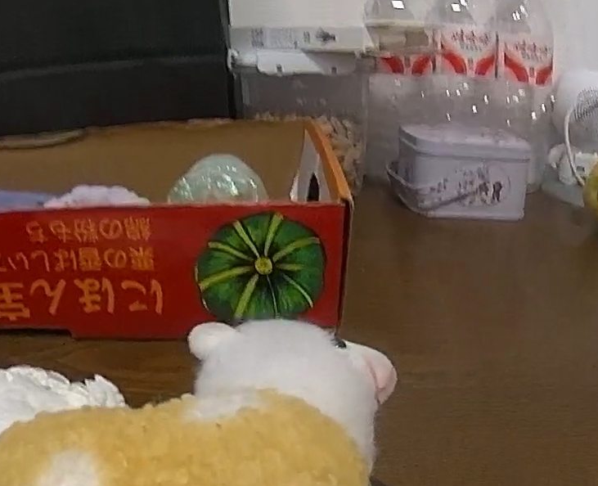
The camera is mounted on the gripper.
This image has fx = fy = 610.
Q1. I'd like the distance from the camera to the small tin near (464, 172). Tell me briefly.
A1. Looks like 47.8 centimetres.

Q2. Given the spot at (55, 185) and the spot at (42, 222), return the one closer to the camera. Tell me briefly.
A2. That would be the spot at (42, 222).

Q3. Which of the spot at (572, 106) and the spot at (161, 27) is the camera farther from? Tell me briefly.
A3. The spot at (572, 106) is farther.

Q4. Please report the distance between the lens and the spot at (36, 163). Tell me briefly.
A4. The camera is 47.4 centimetres from the spot at (36, 163).

Q5. From where the camera stands, is the spot at (19, 107) or the spot at (129, 379) closer? Tell me briefly.
A5. Pretty sure it's the spot at (129, 379).

Q6. Please determine how far apart the spot at (55, 185) and the small tin near (464, 172) are. Tell me briefly.
A6. Roughly 33.6 centimetres.

